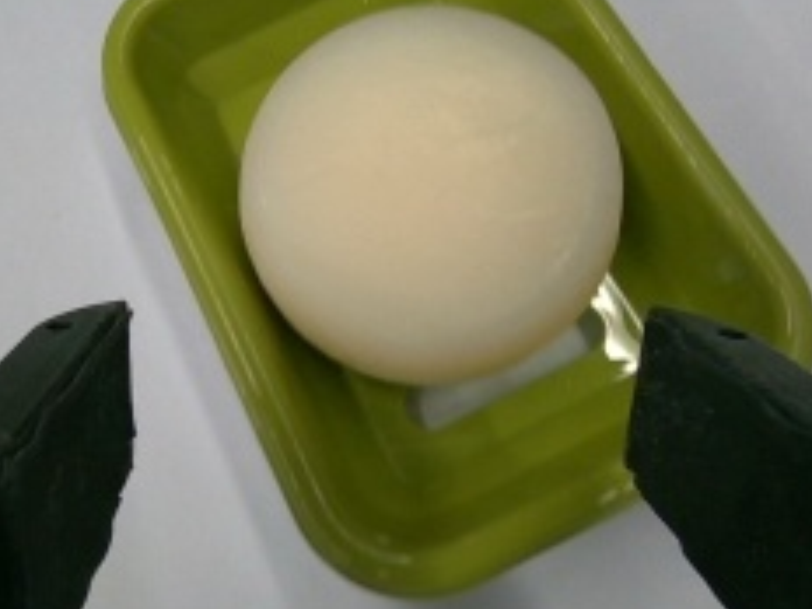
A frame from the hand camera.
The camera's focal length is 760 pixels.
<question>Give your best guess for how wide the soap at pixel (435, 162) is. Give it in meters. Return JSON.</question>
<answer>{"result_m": 0.064}</answer>
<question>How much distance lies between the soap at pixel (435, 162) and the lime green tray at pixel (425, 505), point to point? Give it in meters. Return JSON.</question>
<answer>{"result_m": 0.064}</answer>
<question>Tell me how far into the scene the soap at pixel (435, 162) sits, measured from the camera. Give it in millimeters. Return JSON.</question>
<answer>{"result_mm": 125}</answer>
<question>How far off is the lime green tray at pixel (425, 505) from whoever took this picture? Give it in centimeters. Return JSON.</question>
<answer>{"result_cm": 14.3}</answer>
